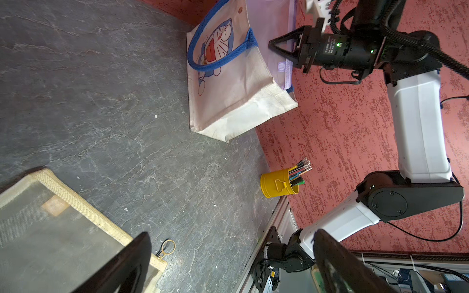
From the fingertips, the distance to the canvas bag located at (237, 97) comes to 12.0 in.
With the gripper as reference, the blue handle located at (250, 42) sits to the right.
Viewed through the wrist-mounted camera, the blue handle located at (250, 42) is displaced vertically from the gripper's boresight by 4.3 in up.
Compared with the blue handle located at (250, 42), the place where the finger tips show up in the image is lower.
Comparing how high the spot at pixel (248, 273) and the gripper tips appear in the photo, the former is lower.
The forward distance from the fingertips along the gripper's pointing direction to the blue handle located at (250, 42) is 11.6 in.
